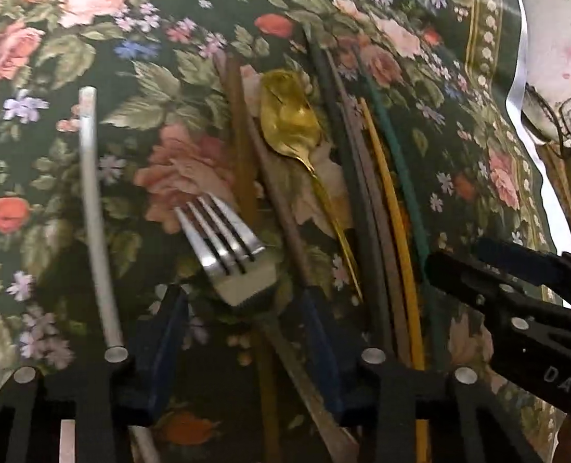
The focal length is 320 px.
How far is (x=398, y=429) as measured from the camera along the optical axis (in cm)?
5.5

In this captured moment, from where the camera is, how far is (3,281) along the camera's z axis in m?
0.097

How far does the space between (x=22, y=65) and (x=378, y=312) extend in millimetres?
243

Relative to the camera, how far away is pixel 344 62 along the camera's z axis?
0.655ft

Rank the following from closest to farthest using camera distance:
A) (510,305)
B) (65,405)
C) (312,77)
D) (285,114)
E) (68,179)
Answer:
(65,405), (510,305), (68,179), (285,114), (312,77)

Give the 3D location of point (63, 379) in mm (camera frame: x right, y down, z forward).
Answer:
(-56, 40, 62)

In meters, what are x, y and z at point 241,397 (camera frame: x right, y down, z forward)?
(-0.017, 0.071, 0.123)

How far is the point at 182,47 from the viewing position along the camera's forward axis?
0.524 feet

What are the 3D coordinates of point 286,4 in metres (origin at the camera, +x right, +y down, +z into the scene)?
(0.006, -0.176, 0.204)

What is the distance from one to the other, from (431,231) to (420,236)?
0.013 metres

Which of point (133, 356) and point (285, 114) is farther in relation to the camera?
point (285, 114)

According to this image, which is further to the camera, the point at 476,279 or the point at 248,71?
the point at 248,71

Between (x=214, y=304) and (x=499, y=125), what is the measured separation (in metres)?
0.320

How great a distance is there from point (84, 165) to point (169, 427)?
122 mm

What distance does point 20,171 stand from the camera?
0.111 meters

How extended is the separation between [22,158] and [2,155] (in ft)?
0.043

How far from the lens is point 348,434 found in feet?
0.421

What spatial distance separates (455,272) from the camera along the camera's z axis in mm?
134

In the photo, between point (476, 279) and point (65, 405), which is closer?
point (65, 405)

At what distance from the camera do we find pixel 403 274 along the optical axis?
0.155 meters

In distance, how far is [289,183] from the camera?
6.24 inches

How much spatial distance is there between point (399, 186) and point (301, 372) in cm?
11.3

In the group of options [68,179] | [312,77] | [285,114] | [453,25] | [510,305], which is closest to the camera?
[510,305]
